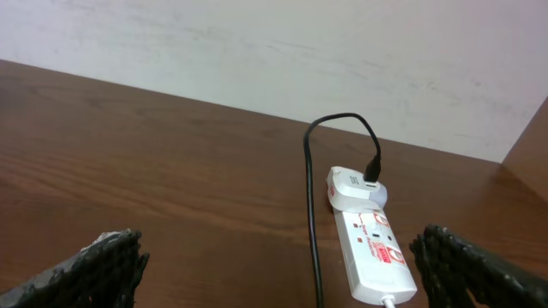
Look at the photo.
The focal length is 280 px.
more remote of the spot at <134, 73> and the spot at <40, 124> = spot at <134, 73>
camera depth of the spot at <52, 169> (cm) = 34.7
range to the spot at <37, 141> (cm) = 38.9
